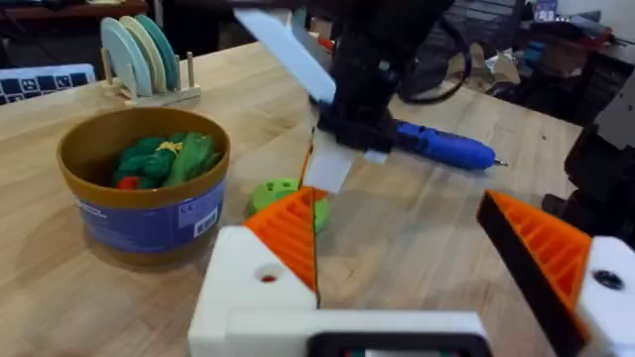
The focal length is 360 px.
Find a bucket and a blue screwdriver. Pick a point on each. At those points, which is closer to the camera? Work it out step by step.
Bucket: pixel (149, 224), depth ≈ 28.6 cm
Blue screwdriver: pixel (446, 148), depth ≈ 55.5 cm
Depths: 28.6 < 55.5
Answer: bucket
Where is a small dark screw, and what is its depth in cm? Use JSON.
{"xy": [605, 277], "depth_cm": 11.2}
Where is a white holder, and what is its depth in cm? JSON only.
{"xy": [189, 92], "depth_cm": 60.1}
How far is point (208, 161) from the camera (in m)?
0.33
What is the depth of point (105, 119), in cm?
34.5
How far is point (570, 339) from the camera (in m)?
0.11
